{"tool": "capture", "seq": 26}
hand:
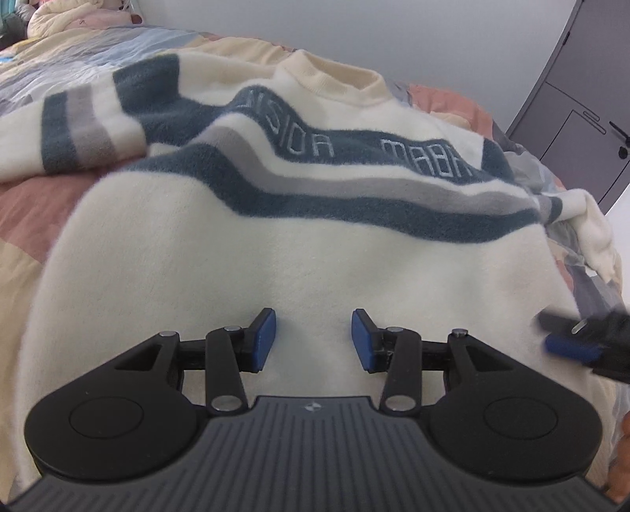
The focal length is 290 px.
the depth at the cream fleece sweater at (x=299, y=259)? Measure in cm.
Approx. 18.2 cm

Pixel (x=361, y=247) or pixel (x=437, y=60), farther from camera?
Pixel (x=437, y=60)

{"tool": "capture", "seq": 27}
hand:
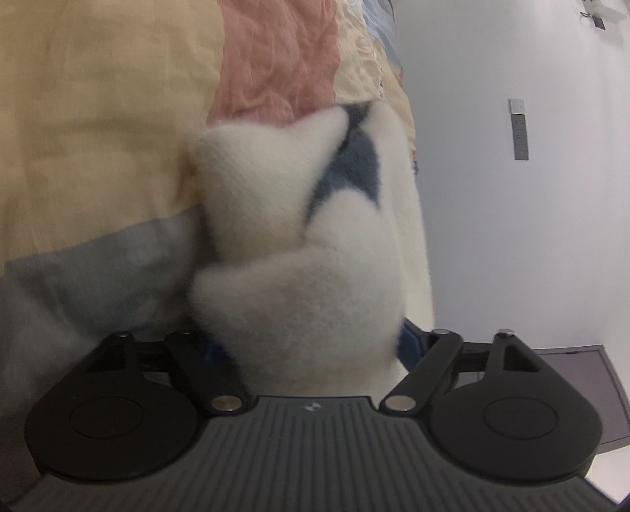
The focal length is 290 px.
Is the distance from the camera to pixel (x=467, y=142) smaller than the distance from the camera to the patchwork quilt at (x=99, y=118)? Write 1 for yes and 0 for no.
0

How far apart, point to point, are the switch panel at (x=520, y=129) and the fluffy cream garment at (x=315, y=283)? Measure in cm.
Approx. 181.1 cm

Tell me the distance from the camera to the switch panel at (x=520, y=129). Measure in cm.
Approx. 129.9 cm

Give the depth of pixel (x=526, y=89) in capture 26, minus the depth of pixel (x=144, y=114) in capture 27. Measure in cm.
118.4 cm

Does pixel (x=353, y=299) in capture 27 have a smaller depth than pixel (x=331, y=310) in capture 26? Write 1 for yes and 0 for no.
1

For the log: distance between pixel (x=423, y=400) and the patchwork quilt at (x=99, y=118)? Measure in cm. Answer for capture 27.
Approx. 12.7 cm

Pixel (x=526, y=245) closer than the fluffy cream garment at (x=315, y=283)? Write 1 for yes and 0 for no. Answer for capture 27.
0

